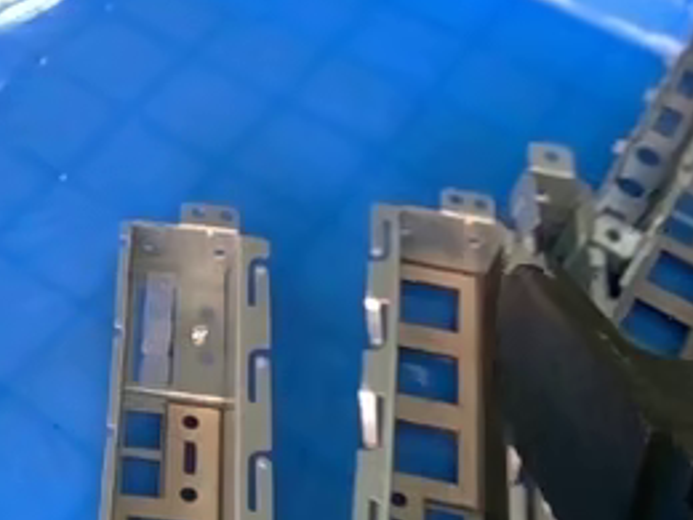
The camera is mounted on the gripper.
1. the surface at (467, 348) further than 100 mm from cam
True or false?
true
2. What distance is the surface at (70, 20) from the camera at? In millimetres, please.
Around 357 mm.
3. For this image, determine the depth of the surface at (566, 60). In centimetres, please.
Roughly 39.0 cm from the viewpoint.
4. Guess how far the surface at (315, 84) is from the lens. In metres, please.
About 0.360 m from the camera.
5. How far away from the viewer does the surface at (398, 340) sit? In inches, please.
Estimated at 11.7 in.
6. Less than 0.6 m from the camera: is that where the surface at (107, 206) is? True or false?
true
